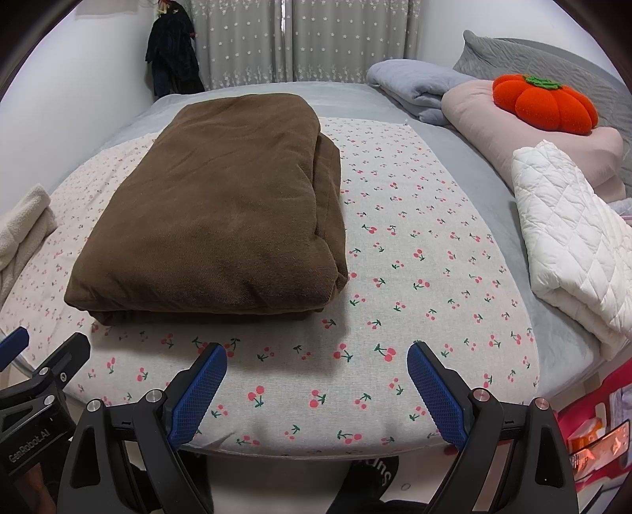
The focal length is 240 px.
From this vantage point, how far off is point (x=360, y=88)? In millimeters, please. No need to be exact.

~1063 mm

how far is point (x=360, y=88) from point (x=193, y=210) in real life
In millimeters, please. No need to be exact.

~1402 mm

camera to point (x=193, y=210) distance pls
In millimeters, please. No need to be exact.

~158 mm

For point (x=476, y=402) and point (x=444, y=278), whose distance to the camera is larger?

Point (x=444, y=278)

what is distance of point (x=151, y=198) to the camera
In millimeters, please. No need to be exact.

~172 mm

